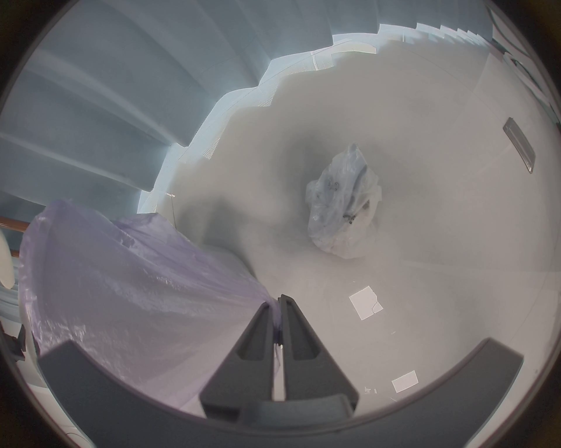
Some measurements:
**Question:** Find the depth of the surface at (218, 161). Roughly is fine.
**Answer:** 31 centimetres

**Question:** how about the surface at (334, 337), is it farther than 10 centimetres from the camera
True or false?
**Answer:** True

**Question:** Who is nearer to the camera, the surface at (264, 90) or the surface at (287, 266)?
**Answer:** The surface at (287, 266)

